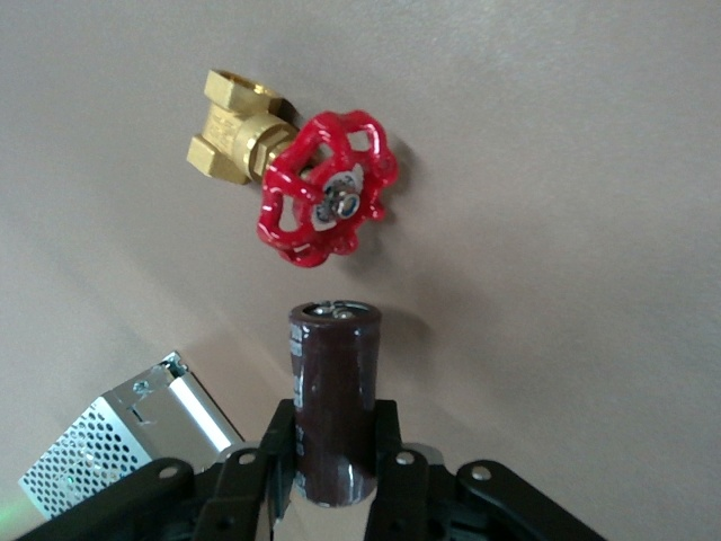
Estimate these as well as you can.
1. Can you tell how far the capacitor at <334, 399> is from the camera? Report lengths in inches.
Around 5.3 in
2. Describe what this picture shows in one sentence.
A black gripper holds a brown cylindrical component above a plain greyish surface, with a red-handled valve and a silver box with a perforated side nearby.
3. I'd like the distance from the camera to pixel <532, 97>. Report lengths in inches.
Around 5.2 in
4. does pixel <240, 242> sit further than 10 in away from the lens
No
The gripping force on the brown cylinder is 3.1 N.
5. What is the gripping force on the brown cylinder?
3.1 N
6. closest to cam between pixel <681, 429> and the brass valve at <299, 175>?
The brass valve at <299, 175>
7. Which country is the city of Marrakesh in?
Morocco
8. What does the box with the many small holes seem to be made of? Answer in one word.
Metal
